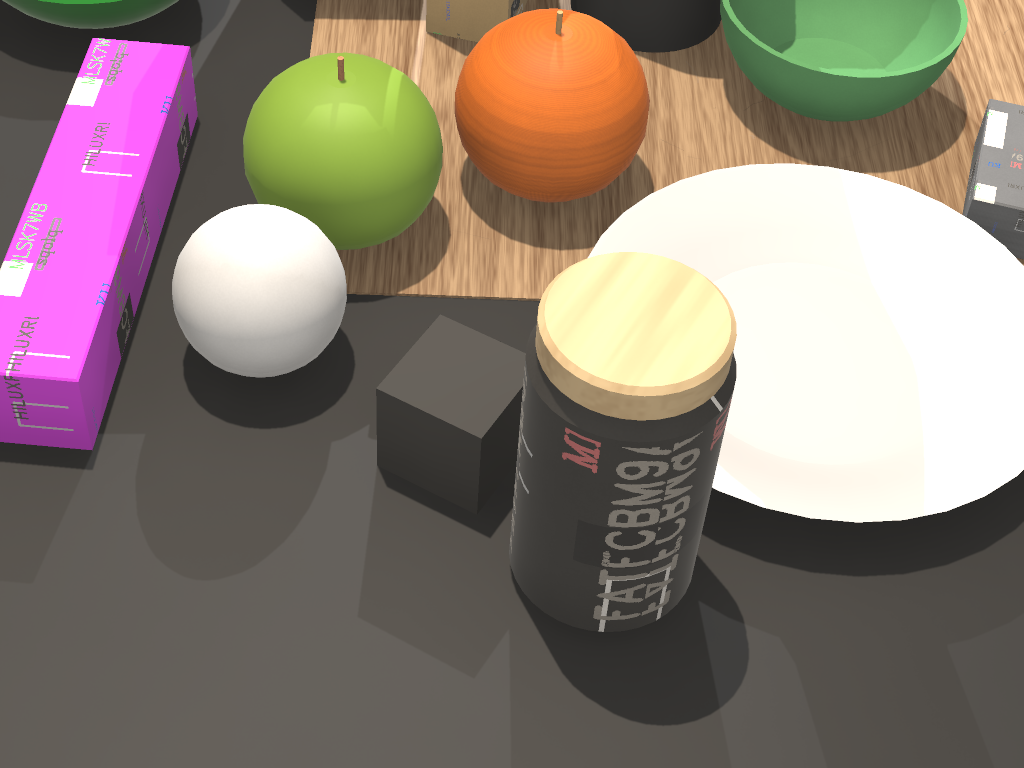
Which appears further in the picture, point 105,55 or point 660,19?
point 660,19

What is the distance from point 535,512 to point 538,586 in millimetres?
37

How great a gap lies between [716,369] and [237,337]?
20.1cm

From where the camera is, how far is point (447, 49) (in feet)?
2.654

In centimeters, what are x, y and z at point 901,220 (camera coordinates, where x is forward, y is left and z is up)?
(71.8, -16.6, 7.0)

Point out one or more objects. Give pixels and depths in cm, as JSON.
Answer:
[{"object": "plate", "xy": [850, 338], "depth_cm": 68.8}, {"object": "bowl", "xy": [845, 49], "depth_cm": 81.8}]

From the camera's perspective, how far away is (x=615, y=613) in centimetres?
57.8

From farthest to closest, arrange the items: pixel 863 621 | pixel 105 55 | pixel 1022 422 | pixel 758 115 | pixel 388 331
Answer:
pixel 758 115, pixel 105 55, pixel 388 331, pixel 1022 422, pixel 863 621

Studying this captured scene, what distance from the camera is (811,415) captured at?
2.162 ft

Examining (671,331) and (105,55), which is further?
(105,55)

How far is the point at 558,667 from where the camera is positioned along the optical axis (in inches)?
22.93

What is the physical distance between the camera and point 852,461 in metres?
0.644

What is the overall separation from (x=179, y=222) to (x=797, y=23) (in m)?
0.316

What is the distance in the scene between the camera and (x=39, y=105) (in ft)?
2.519

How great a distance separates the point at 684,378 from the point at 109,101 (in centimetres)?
32.6

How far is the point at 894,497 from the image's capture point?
61.7 cm

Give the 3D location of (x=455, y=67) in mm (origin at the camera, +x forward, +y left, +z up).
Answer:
(800, 27, 150)

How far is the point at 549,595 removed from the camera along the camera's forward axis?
1.907 feet
